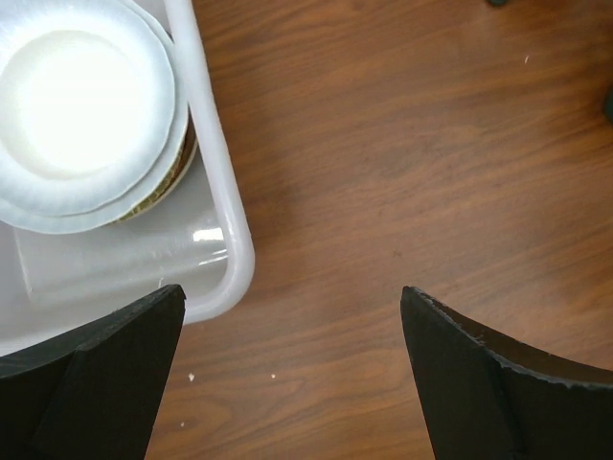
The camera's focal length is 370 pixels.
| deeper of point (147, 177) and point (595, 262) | point (595, 262) |
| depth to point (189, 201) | 39.1 cm |
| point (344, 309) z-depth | 38.2 cm |
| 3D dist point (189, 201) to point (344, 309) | 19.6 cm |
